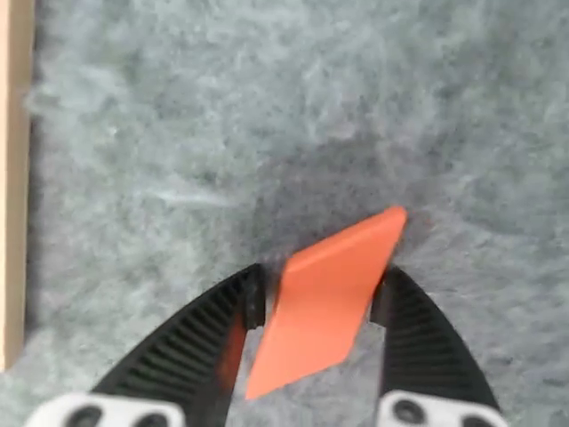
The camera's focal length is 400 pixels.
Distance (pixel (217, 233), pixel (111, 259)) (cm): 3.4
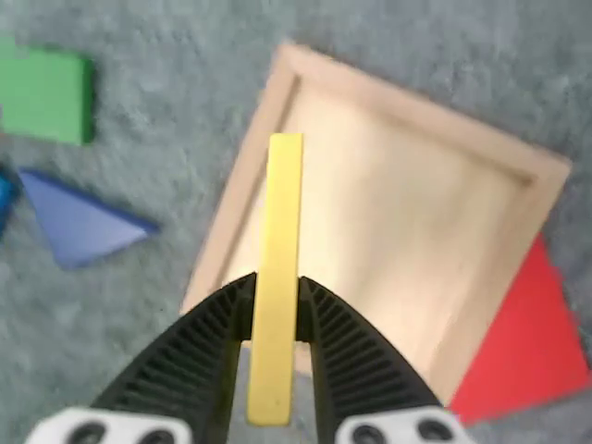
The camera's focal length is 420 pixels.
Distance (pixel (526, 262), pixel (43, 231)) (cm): 21.5
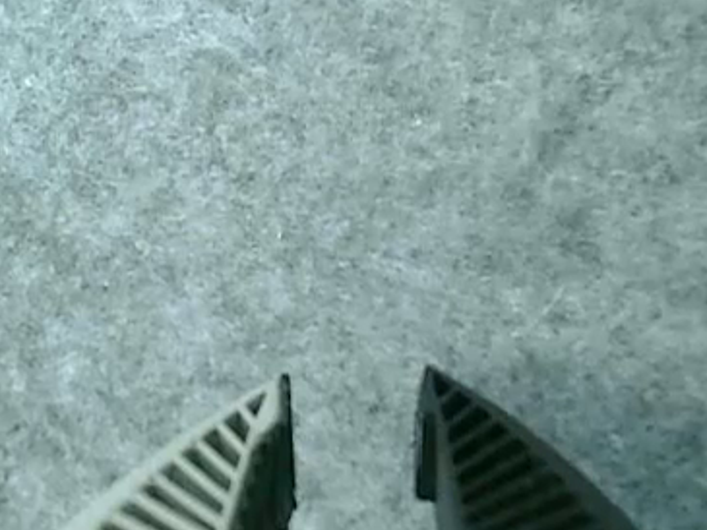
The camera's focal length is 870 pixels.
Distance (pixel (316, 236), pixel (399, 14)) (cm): 4.5
